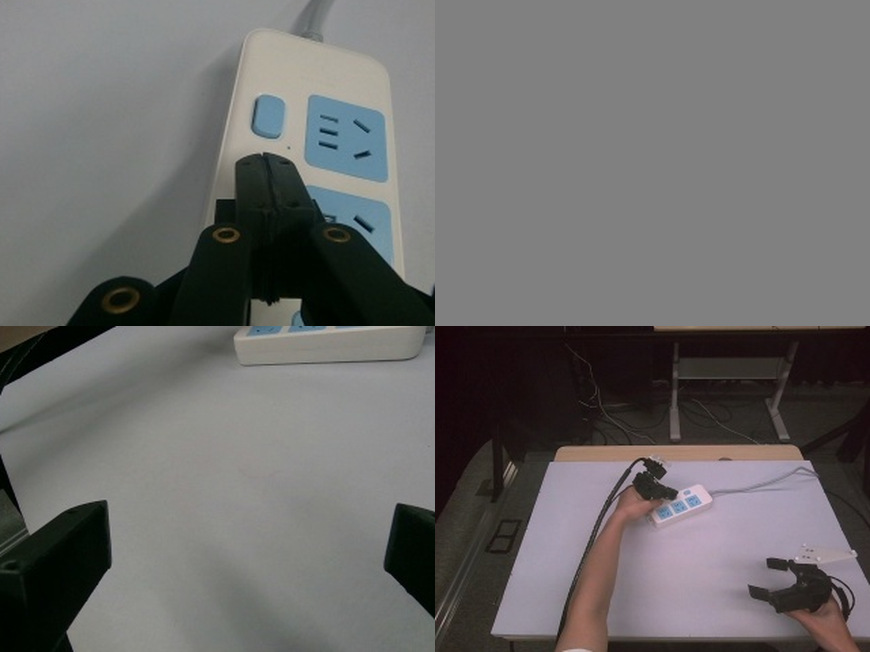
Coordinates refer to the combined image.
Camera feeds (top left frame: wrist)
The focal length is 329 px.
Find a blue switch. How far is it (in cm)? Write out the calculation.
Position in the image: (269, 117)
Endpoints: (254, 114), (283, 119)
Apparent span = √((283 − 254)² + (119 − 114)²) = 29 px
Real span ≈ 1.1 cm
Depth = focal length × real span ÷ apparent span = 329 × 1.1 ÷ 29 = 12.5 cm
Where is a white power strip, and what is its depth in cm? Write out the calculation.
Position in the image: (319, 77)
Endpoints: (227, 125), (394, 167)
Apparent span = √((394 − 227)² + (167 − 125)²) = 172 px
Real span ≈ 6.8 cm
Depth = focal length × real span ÷ apparent span = 329 × 6.8 ÷ 172 = 13.0 cm
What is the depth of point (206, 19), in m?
0.18
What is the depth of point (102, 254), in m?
0.12
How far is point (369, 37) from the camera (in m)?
0.21
